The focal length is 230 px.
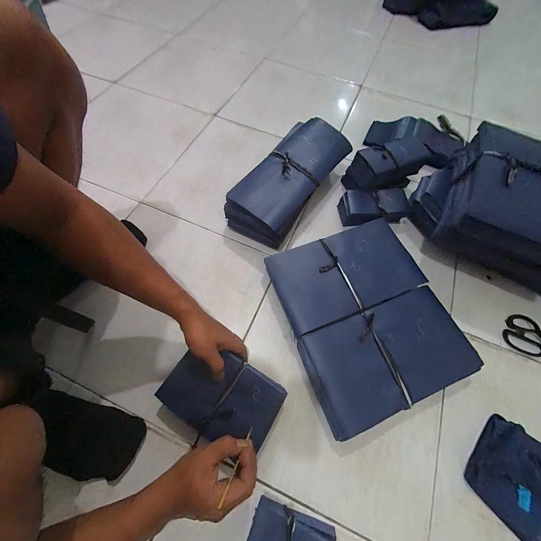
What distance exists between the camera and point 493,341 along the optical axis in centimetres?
49.0

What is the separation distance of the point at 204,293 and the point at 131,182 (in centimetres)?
38.3

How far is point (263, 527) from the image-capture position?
32.8cm

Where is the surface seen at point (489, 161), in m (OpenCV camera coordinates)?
(0.420, -0.209, 0.442)

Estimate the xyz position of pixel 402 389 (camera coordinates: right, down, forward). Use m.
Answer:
(0.232, 0.210, 0.406)

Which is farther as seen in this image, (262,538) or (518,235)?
(518,235)

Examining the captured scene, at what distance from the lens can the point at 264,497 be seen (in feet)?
1.236

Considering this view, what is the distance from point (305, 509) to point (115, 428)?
0.346 meters

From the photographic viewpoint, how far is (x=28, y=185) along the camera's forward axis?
24.9 centimetres

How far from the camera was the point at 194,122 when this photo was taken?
740 mm

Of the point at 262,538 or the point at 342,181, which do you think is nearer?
the point at 262,538

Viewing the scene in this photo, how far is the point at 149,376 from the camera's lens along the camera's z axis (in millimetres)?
443

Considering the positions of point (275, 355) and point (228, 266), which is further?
point (228, 266)

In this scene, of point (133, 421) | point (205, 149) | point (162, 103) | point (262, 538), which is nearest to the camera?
point (262, 538)

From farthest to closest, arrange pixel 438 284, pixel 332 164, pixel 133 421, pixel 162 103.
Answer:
pixel 162 103, pixel 332 164, pixel 438 284, pixel 133 421

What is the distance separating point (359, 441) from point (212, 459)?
0.881 ft

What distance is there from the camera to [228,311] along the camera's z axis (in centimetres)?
49.9

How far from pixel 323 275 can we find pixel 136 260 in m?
0.348

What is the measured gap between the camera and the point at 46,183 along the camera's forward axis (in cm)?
25.5

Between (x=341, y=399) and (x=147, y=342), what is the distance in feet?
1.274

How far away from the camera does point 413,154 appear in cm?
60.2

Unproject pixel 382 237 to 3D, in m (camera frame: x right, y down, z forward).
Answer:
(0.261, -0.077, 0.538)

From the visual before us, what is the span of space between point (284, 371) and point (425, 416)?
269 millimetres
